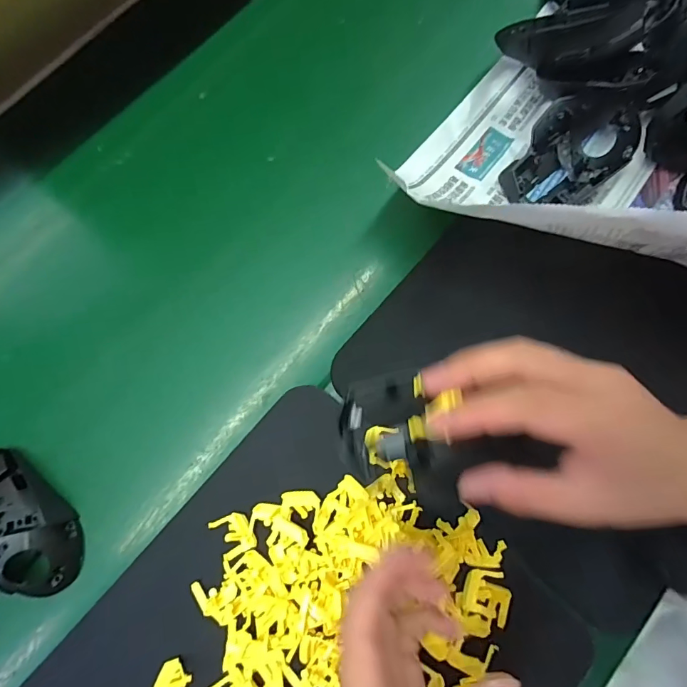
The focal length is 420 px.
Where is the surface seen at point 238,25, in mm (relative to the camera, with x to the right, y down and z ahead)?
(-101, -307, 408)

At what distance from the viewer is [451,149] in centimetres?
37.0

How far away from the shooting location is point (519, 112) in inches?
15.21

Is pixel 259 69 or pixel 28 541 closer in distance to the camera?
pixel 28 541

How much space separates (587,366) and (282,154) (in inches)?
12.65

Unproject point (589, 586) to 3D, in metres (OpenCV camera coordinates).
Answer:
(0.188, 0.185, 0.318)

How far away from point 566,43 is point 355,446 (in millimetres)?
375

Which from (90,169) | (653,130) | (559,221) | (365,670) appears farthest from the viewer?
(90,169)

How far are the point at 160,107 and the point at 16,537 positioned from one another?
0.38 meters

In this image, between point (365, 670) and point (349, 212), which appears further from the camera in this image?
point (349, 212)

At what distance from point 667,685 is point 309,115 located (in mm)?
534

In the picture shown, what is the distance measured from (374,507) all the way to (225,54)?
0.43 metres

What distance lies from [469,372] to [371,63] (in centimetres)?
36.5

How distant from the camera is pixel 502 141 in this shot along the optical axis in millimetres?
378

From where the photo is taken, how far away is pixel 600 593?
31.8cm

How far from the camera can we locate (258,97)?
0.40 metres

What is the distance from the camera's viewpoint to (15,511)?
0.31 m

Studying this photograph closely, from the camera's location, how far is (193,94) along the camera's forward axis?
40.5 centimetres

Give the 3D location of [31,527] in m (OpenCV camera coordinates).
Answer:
(-0.221, 0.130, 0.305)

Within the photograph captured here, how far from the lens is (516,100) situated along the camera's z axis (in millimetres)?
392

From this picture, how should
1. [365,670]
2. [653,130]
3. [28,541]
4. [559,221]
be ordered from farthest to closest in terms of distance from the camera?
1. [653,130]
2. [28,541]
3. [559,221]
4. [365,670]

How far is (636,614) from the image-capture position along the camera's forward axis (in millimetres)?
315

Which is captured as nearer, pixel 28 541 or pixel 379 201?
pixel 28 541
